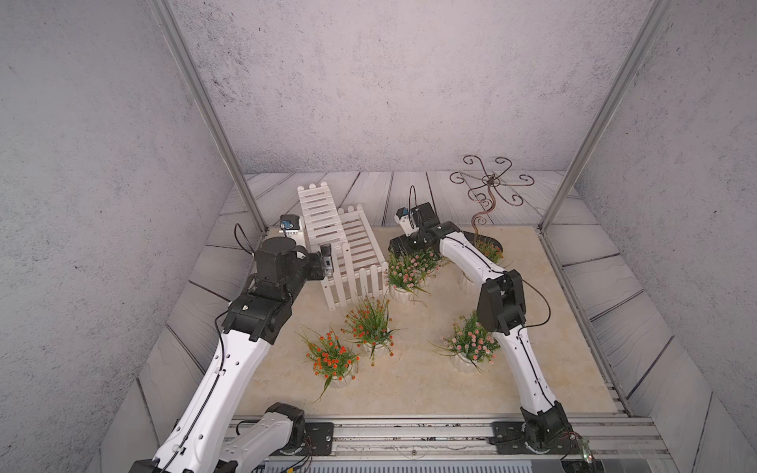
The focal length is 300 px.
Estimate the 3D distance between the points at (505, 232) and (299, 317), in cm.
86.3
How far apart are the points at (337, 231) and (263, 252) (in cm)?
37.3
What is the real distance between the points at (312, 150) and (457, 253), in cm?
61.8
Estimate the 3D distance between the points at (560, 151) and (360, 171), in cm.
69.1
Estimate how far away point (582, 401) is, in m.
0.808
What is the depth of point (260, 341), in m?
0.448
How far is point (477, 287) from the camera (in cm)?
68.2
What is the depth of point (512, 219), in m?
1.255
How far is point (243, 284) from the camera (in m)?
1.113
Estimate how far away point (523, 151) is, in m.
1.019
